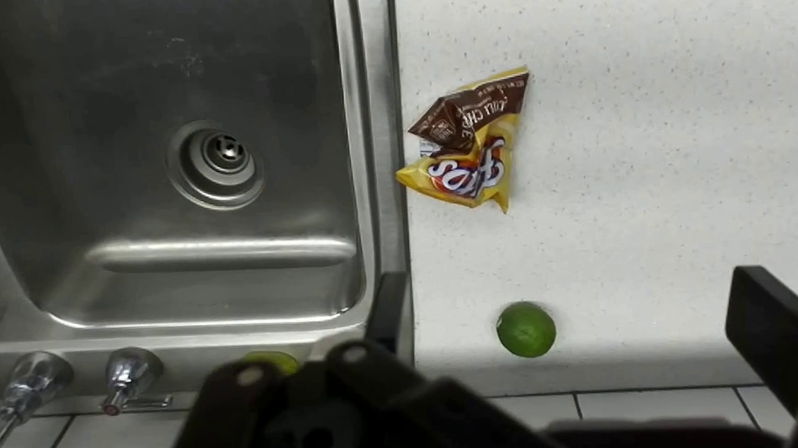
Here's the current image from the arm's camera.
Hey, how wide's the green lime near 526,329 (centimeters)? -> roughly 6.7 cm
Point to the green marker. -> I can't find the green marker in this picture.
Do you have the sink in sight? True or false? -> True.
